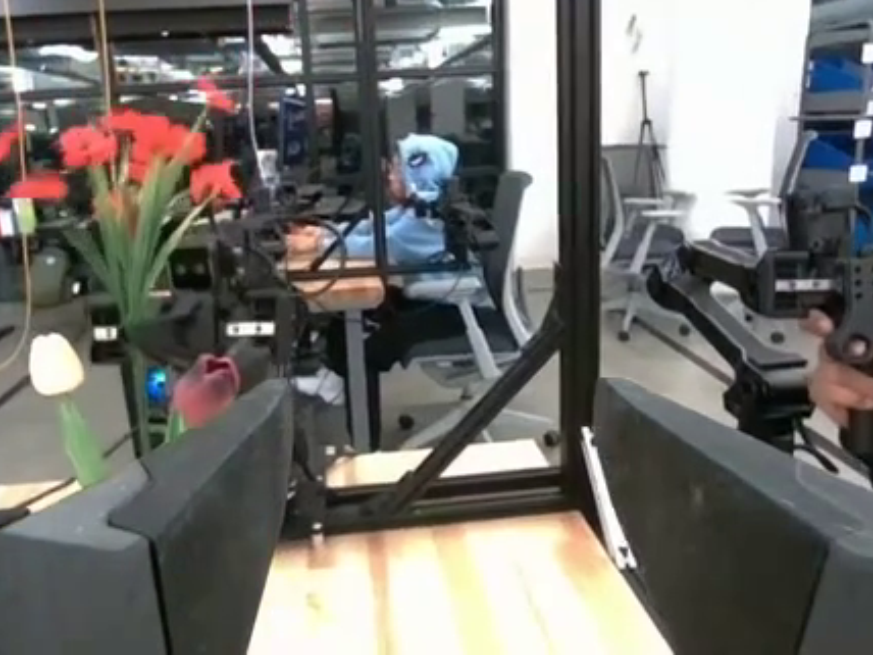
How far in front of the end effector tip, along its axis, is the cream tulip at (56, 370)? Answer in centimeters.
32.5 cm
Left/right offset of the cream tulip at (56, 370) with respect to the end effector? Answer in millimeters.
250 mm to the left
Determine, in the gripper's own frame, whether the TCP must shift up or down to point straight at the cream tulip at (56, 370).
down
